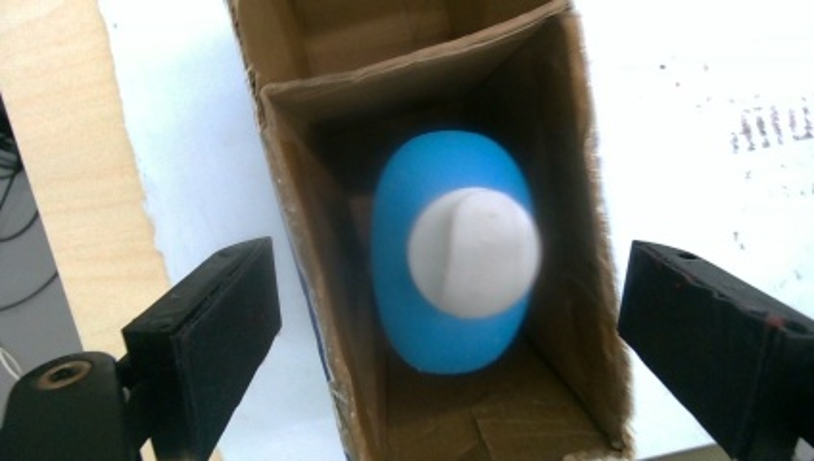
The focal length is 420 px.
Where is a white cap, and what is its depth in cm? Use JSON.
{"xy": [473, 244], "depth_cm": 11.0}
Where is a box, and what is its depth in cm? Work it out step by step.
Position in the image: (375, 72)
Endpoints: (294, 248), (600, 204)
Span in the image = sqrt((600 - 294)**2 + (248 - 204)**2) = 309 px
Real span ~ 9.8 cm
Depth = focal length * real span / span in the image = 420 * 9.8 / 309 = 13.3 cm
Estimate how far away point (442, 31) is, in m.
0.279
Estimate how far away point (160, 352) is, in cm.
6.2
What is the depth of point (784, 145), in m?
0.307
